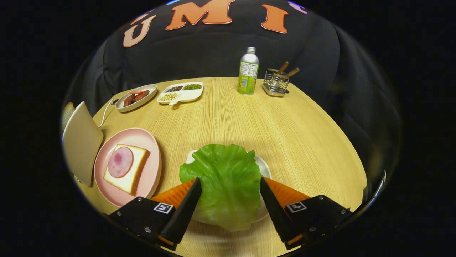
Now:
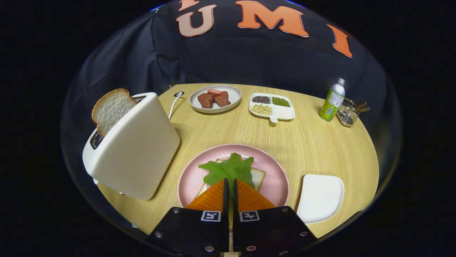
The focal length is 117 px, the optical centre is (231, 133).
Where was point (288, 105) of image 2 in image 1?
[199, 87]
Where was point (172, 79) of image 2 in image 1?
[116, 88]
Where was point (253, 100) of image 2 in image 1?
[166, 91]
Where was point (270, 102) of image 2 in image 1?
[181, 89]
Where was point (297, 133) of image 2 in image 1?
[199, 111]
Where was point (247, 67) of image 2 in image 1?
[172, 64]
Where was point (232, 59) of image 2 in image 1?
[159, 60]
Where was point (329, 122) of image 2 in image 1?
[250, 95]
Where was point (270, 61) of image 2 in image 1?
[192, 53]
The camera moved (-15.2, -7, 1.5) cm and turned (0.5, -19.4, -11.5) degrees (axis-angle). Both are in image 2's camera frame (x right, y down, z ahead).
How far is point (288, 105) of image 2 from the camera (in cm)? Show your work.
Same point in image 1: (199, 87)
Lens distortion: too large to triangulate
Depth by eye ~ 37.9 cm
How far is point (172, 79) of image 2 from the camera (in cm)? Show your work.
Same point in image 1: (116, 88)
Lens distortion: too large to triangulate
Depth by eye ~ 76.4 cm
